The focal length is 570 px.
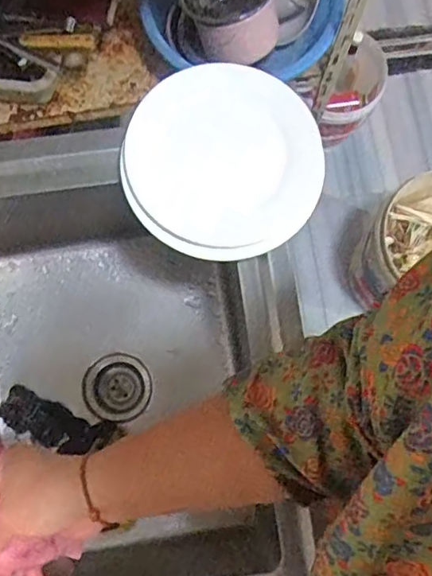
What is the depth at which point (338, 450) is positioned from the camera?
369mm

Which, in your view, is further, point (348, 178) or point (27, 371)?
point (348, 178)

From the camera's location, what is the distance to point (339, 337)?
0.38 m

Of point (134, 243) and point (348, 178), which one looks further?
point (348, 178)

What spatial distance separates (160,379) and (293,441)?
58.3 cm

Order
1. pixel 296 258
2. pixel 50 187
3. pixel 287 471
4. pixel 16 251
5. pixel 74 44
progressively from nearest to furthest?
pixel 287 471, pixel 50 187, pixel 74 44, pixel 16 251, pixel 296 258

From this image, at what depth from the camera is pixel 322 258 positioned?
148.2 centimetres

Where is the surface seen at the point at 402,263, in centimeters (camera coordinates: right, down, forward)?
(41.9, -5.3, 129.4)

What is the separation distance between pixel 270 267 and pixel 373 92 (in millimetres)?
967

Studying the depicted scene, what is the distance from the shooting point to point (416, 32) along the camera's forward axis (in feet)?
5.04

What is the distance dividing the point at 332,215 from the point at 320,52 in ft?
1.92

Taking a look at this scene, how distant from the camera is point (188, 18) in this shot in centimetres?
90.6

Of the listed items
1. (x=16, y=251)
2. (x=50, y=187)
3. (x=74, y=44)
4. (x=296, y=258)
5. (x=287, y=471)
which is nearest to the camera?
(x=287, y=471)

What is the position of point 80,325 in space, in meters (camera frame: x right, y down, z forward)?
(-0.227, 0.064, 0.945)

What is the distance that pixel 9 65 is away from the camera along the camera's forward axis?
2.897 feet

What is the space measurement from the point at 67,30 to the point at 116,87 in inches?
5.77

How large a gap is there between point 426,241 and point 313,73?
502mm

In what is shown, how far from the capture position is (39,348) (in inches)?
36.67

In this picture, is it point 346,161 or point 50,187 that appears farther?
point 346,161

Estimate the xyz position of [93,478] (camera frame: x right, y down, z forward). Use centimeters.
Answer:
(-9.0, 14.0, 41.2)

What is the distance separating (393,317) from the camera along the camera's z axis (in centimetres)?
33.1

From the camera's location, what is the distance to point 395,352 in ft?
1.06

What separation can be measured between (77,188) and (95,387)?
362mm
